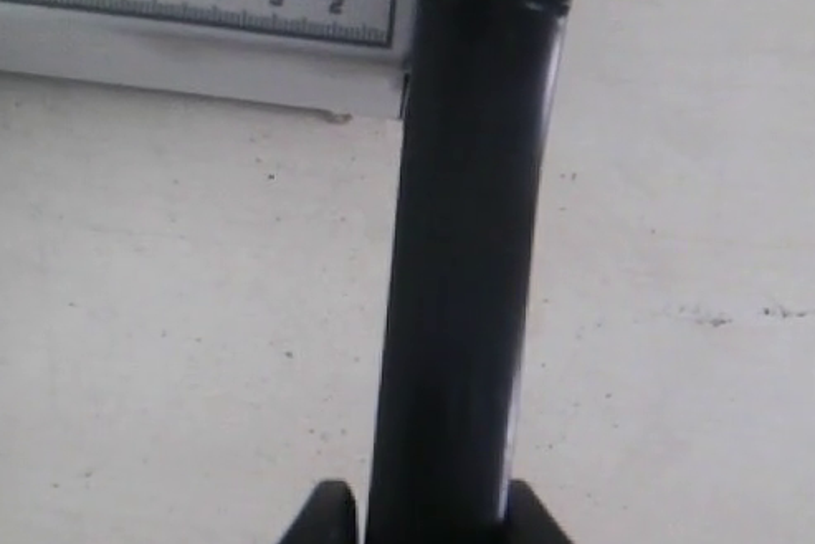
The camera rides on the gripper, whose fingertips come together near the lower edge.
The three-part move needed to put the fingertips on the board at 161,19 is 5cm to the left, 7cm up and 5cm forward.
